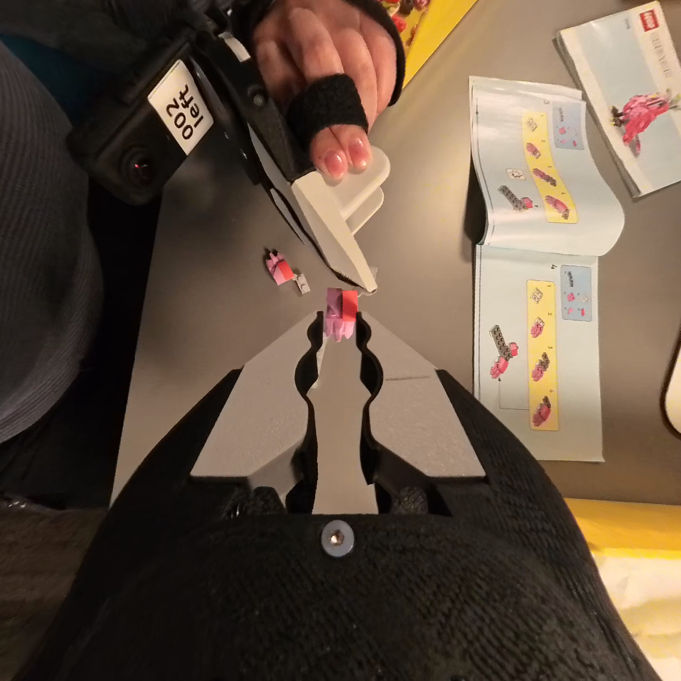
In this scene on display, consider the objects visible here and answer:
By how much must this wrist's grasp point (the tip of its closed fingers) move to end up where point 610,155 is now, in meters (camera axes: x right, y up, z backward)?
(0.286, 0.182, -0.148)

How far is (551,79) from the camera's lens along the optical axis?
30.3 cm

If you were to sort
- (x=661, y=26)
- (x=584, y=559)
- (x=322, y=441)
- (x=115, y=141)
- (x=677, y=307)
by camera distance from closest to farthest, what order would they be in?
1. (x=584, y=559)
2. (x=115, y=141)
3. (x=322, y=441)
4. (x=677, y=307)
5. (x=661, y=26)

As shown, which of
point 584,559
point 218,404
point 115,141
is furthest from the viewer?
point 115,141

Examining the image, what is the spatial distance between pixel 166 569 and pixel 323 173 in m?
0.163

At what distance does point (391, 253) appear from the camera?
266 millimetres

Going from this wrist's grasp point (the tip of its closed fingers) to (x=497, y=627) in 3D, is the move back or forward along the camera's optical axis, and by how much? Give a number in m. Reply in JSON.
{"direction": "back", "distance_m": 0.113}

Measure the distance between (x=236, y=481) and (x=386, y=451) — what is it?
0.035 metres

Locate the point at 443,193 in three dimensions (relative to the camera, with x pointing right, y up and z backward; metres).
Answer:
(0.100, 0.143, -0.278)

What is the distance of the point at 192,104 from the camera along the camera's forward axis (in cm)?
17.6

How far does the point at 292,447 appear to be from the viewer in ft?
0.230

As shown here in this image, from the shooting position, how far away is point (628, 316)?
283 millimetres

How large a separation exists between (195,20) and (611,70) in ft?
1.372

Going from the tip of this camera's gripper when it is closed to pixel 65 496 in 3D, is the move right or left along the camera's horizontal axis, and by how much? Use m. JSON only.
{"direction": "left", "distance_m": 0.353}

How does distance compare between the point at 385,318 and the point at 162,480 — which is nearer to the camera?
the point at 162,480

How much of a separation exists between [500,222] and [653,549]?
0.792ft

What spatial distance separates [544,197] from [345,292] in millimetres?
239

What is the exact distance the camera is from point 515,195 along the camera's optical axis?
262 millimetres

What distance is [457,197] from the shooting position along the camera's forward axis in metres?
0.279

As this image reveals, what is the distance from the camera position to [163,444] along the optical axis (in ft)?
0.235

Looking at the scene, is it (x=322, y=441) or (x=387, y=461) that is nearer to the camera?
(x=387, y=461)

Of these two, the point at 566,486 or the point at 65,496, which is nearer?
the point at 566,486

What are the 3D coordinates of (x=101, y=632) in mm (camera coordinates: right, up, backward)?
(-34, -41, -40)

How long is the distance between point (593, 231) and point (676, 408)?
0.189m

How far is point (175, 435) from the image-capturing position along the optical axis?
2.90 inches

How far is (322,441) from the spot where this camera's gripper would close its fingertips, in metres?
0.135

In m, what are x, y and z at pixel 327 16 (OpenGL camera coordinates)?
(-0.007, 0.167, -0.148)
